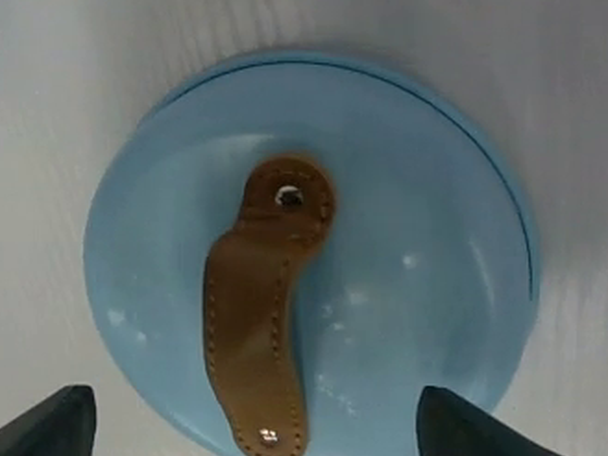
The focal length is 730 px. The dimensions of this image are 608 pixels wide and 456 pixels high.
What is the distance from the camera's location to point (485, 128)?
0.161 meters

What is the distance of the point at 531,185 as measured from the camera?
0.534ft

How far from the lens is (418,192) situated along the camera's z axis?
0.149 metres

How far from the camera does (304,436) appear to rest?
0.166m

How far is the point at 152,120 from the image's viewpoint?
163 mm

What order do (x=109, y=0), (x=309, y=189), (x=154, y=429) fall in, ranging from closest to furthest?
(x=309, y=189) < (x=109, y=0) < (x=154, y=429)

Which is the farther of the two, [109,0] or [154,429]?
[154,429]

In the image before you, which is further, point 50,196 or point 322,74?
point 50,196

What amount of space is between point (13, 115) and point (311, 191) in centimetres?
9.2

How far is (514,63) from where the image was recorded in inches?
6.07

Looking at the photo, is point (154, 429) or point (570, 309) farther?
point (154, 429)

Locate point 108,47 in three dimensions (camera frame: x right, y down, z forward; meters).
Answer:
(-0.047, -0.043, 0.175)

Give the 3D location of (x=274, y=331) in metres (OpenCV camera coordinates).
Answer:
(-0.006, 0.022, 0.150)

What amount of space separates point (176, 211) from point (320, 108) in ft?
0.130

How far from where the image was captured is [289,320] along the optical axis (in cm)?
15.1

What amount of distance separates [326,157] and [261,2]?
40 millimetres

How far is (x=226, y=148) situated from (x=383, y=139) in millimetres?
32

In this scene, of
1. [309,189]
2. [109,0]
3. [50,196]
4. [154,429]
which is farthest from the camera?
[154,429]

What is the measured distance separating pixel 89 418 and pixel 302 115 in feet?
0.250

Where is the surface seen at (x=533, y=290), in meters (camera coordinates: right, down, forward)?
(0.052, 0.015, 0.168)

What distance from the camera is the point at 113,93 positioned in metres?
0.180

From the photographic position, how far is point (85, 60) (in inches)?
7.01

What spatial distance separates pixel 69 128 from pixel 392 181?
89 mm
